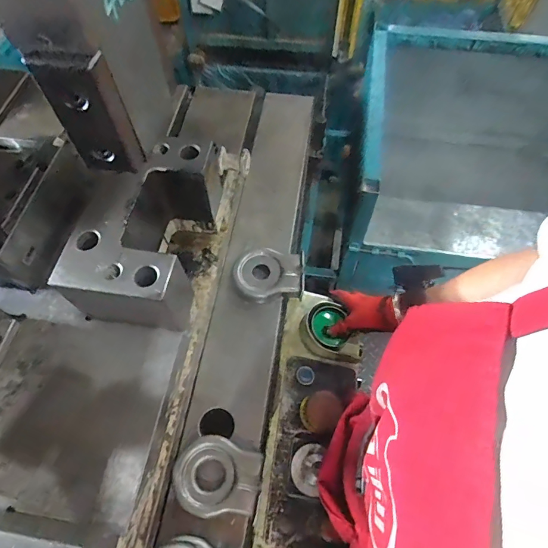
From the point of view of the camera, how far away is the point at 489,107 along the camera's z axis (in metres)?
1.11

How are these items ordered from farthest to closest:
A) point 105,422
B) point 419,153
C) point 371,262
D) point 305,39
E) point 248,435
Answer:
point 305,39
point 419,153
point 371,262
point 248,435
point 105,422

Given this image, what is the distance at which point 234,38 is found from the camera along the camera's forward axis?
5.440 ft

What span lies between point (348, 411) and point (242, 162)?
38.9 cm

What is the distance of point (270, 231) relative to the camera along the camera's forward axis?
0.76 m

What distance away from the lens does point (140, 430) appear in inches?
18.07

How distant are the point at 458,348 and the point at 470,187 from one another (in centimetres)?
122.5

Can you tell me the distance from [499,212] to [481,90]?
35.8cm

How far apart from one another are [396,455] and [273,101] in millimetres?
832

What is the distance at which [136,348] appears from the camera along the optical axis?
0.50 meters

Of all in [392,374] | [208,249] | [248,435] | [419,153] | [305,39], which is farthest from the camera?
[305,39]

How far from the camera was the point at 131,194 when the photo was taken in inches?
19.11

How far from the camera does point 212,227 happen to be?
0.61 metres

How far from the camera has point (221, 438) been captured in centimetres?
54.5

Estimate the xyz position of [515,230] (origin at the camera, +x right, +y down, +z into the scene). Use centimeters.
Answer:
(70.6, -12.8, 113.5)

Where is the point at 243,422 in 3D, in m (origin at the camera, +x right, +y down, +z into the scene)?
(-0.047, 0.225, 0.591)

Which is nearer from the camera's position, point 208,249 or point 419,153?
point 208,249

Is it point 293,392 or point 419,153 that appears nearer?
point 293,392

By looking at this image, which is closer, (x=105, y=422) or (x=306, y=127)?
(x=105, y=422)

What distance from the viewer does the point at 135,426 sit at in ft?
1.51

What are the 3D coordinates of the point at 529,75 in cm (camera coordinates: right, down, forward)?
(63.0, -48.9, 95.6)

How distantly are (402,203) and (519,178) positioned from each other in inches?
14.30

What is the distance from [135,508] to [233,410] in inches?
8.05
